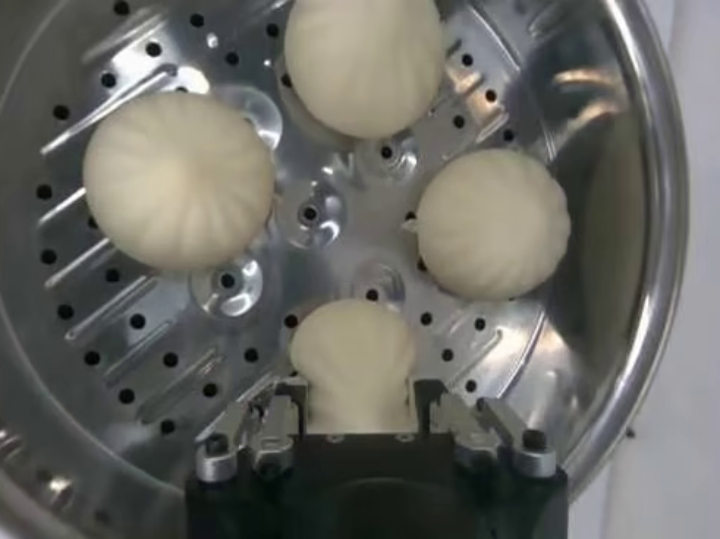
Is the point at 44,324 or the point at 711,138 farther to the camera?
the point at 711,138

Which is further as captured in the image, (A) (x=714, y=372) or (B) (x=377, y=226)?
(A) (x=714, y=372)

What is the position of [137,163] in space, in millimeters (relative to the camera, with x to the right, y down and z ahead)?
(-84, -40, 178)

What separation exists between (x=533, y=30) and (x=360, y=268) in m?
0.146

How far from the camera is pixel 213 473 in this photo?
138mm

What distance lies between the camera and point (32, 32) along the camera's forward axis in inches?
7.88

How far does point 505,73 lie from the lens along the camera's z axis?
0.262 meters

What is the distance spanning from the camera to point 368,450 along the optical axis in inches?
6.07

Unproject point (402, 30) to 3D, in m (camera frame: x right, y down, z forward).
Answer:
(0.016, -0.094, 0.192)

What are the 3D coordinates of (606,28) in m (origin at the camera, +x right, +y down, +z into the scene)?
(0.108, -0.106, 0.218)

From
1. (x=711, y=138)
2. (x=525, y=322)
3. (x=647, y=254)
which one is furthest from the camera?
(x=711, y=138)

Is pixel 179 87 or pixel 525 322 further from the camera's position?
pixel 525 322

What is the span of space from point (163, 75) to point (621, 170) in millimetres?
217

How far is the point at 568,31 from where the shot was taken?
0.762 feet

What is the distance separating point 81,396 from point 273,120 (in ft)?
0.506

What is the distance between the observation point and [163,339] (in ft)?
0.714

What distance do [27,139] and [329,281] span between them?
0.149 m

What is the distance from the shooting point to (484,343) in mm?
261

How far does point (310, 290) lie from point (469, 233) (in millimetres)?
81

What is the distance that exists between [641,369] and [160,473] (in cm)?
21.3

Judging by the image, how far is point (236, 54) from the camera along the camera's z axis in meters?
0.229

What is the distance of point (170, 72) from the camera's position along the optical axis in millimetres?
220

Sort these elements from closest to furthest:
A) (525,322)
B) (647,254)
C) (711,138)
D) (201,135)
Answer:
(201,135), (647,254), (525,322), (711,138)
